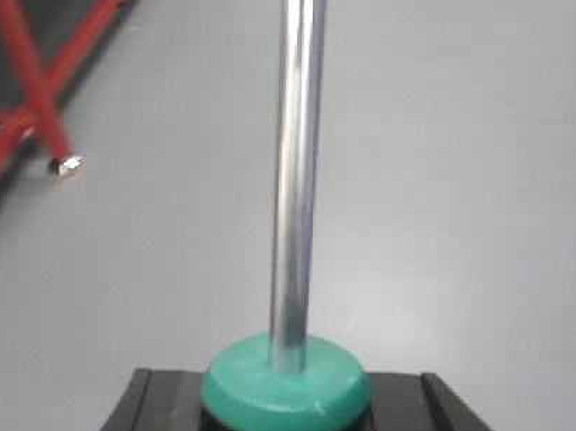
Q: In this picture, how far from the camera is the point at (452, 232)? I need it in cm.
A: Relative to the camera, the point at (452, 232) sits at a depth of 159 cm.
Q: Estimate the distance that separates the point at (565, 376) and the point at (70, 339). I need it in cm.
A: A string stretched from the point at (565, 376) to the point at (70, 339) would measure 98 cm.
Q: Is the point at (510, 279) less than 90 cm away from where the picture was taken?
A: Nope
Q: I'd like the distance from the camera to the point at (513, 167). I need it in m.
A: Relative to the camera, the point at (513, 167) sits at a depth of 1.73 m.
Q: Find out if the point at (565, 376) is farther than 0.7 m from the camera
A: Yep
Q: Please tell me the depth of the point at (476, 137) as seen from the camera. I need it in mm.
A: The point at (476, 137) appears at a camera distance of 1811 mm.
